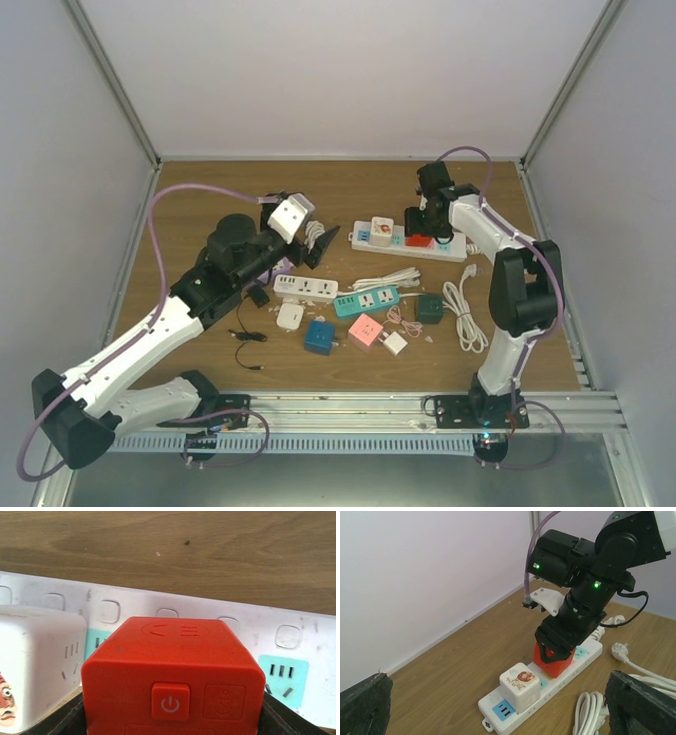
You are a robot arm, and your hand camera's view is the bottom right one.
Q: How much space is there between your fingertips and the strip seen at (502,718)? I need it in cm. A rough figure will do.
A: 35 cm.
